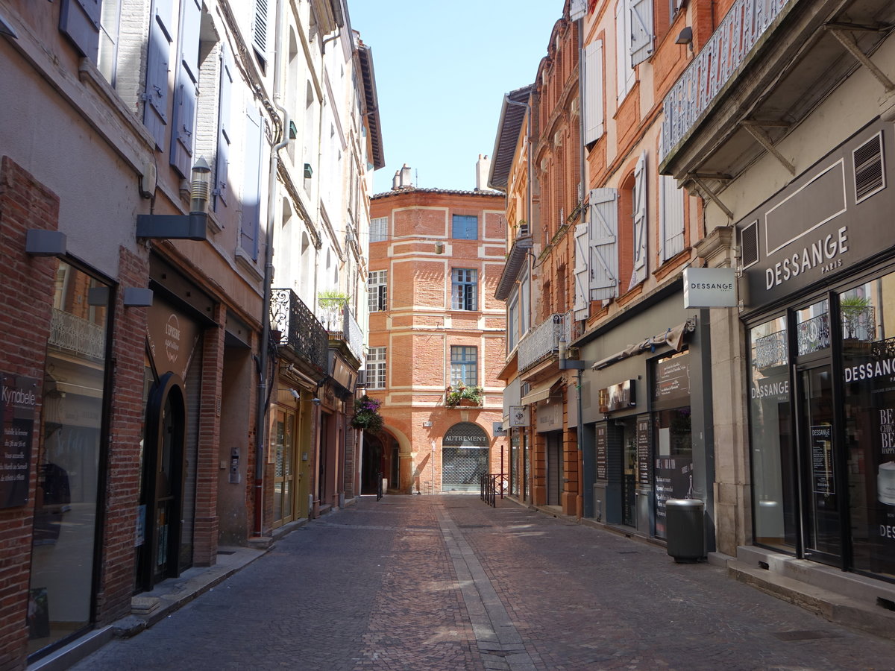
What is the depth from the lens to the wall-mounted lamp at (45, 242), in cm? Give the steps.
Opposite edges: (25, 242), (66, 243)
Actual size parallel to the image plane ≈ 24.7 cm
Apparent size = √((66 − 25)² + (243 − 242)²) = 41 px
Focal length ≈ 890 px
Distance from the camera = focal length × actual size / apparent size = 890 × 24.7 / 41 = 536.2 cm
